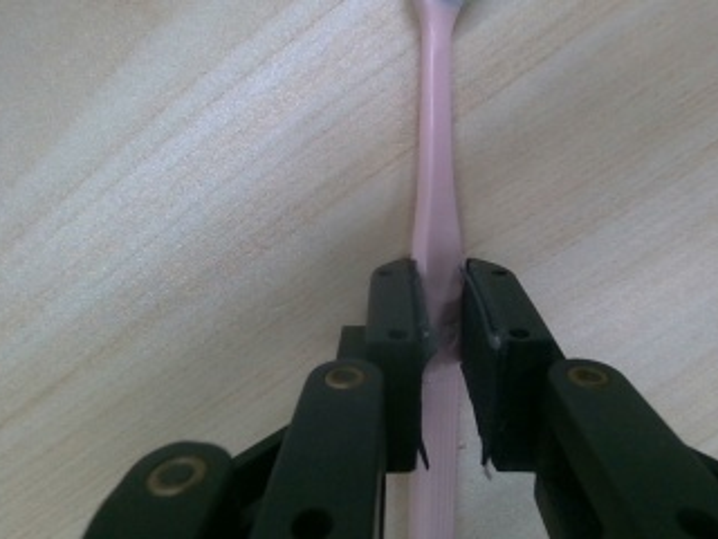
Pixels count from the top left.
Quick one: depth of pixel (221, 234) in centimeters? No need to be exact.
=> Around 11 cm.
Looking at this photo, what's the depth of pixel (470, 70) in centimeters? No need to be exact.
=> Looks like 10 cm.
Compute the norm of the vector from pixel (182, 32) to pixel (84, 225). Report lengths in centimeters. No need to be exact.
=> Somewhere around 4 cm.
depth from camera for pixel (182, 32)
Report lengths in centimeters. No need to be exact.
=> I'd say 10 cm.
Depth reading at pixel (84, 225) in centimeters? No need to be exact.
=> The depth is 11 cm.
